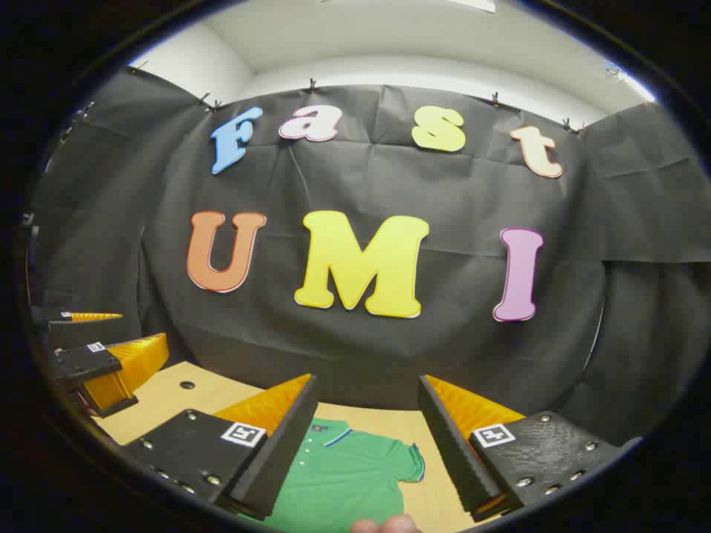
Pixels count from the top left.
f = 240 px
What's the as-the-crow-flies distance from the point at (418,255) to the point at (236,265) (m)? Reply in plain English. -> As the crow flies, the point at (418,255) to the point at (236,265) is 0.546 meters.
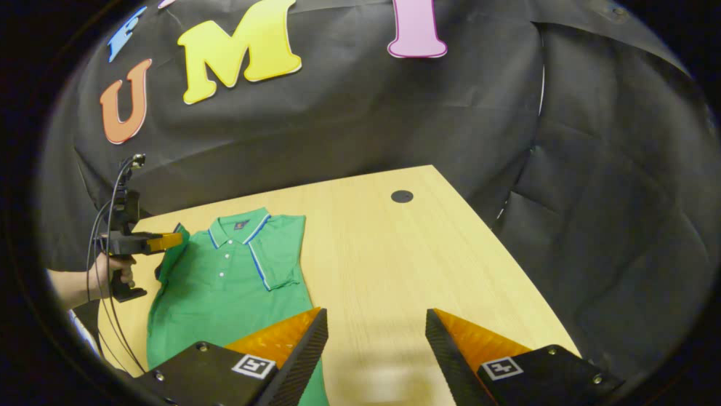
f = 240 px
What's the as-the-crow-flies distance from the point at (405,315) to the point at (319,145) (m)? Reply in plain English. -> As the crow flies, the point at (405,315) to the point at (319,145) is 0.515 meters.
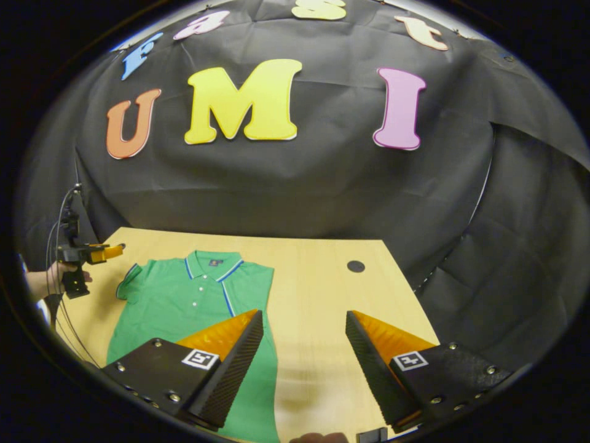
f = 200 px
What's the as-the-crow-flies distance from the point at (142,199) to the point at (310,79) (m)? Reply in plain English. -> As the crow flies, the point at (142,199) to the point at (310,79) is 0.753 meters.
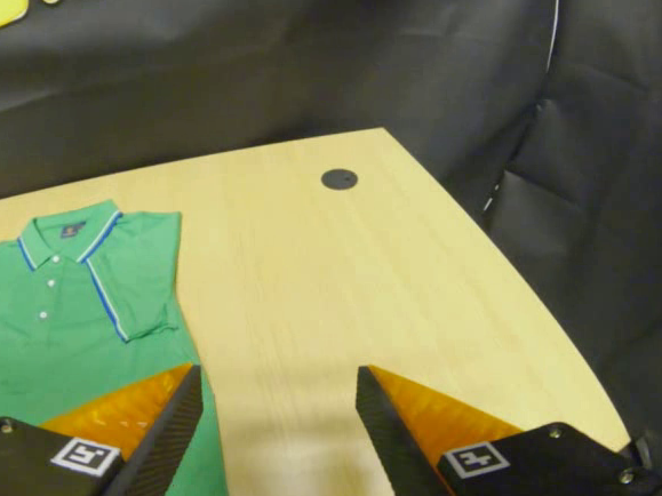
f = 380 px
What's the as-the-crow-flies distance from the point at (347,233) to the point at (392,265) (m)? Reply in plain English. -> As the crow flies, the point at (347,233) to the point at (392,265) is 0.078 meters.
